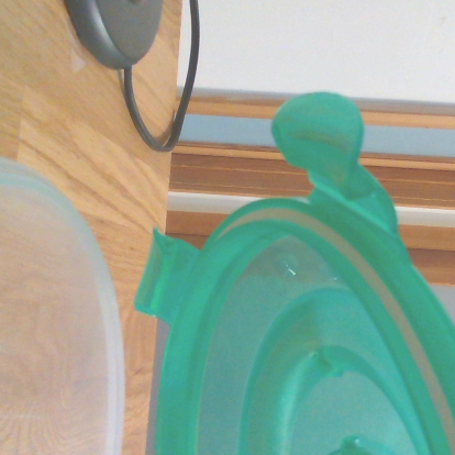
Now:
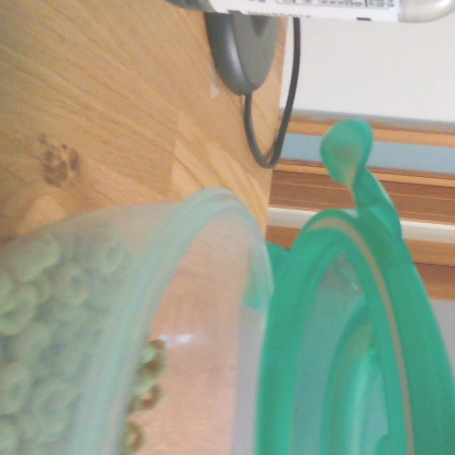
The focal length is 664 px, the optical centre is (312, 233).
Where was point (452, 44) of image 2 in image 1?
[365, 15]
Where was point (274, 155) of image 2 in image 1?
[171, 137]
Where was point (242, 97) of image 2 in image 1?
[120, 71]
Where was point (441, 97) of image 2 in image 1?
[359, 72]
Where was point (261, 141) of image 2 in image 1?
[151, 121]
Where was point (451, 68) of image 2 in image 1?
[367, 42]
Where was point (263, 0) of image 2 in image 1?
out of view
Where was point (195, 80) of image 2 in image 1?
[47, 51]
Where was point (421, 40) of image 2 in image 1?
[333, 11]
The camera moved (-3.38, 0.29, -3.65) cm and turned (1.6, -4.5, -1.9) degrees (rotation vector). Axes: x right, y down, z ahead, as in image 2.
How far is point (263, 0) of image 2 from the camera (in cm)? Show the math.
Same point in image 1: out of view, so can't triangulate
Depth by eye ≈ 28.7 cm
